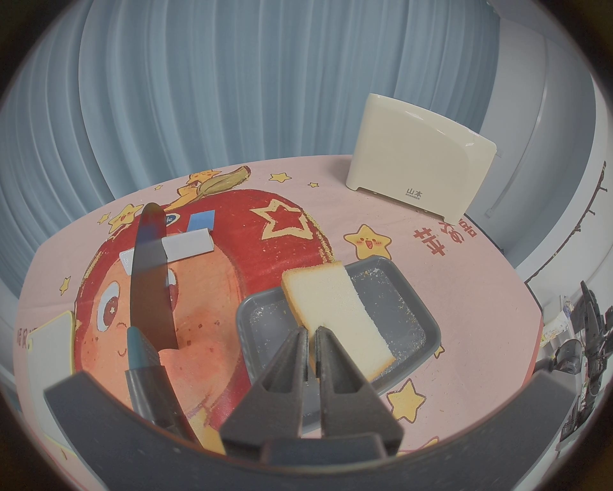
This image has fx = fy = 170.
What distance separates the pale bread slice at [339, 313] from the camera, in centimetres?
Around 9.0 centimetres
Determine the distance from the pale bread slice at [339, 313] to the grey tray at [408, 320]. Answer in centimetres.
Around 9.1 centimetres
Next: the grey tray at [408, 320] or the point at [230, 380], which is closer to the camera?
The point at [230, 380]
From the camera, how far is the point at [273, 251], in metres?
Around 0.183 metres
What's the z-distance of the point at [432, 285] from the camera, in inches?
Around 6.4 inches
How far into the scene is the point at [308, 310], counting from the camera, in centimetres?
Around 8.6 centimetres
